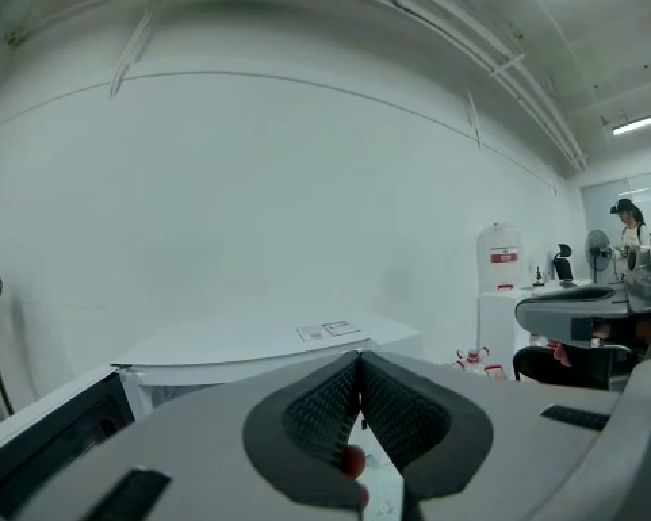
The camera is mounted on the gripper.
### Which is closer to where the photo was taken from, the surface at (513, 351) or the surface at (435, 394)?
surface at (435, 394)

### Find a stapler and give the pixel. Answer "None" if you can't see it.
None

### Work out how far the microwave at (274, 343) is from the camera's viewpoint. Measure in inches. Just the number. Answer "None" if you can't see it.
11.0

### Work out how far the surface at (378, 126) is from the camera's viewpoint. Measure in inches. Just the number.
40.5

